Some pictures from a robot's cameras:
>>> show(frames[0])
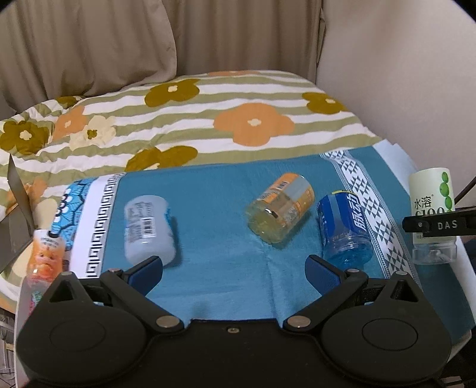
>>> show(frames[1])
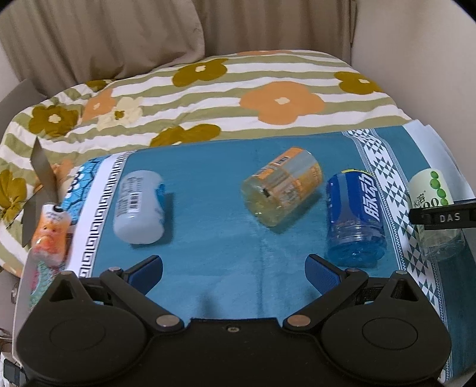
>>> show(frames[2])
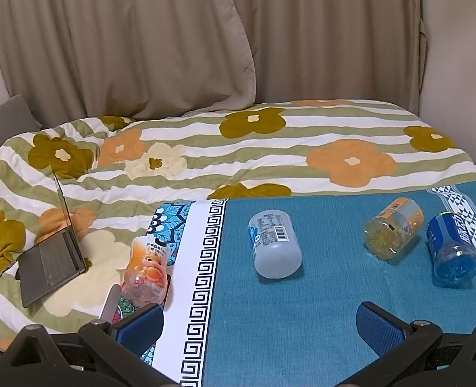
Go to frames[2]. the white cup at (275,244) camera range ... 35 cm.
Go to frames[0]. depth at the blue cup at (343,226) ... 23 cm.
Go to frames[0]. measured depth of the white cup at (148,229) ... 23 cm.
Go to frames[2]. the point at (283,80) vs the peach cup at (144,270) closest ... The peach cup at (144,270).
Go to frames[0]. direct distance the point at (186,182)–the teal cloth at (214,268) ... 15 cm.
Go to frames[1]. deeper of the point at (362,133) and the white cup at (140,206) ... The point at (362,133).
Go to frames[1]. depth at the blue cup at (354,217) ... 18 cm.
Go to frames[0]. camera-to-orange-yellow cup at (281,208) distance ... 25 cm.
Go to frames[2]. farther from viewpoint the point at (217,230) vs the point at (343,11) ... The point at (343,11).
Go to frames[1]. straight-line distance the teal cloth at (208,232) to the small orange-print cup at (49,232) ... 23 cm.
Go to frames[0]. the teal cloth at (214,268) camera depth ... 26 cm.
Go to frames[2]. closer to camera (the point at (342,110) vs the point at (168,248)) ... The point at (168,248).
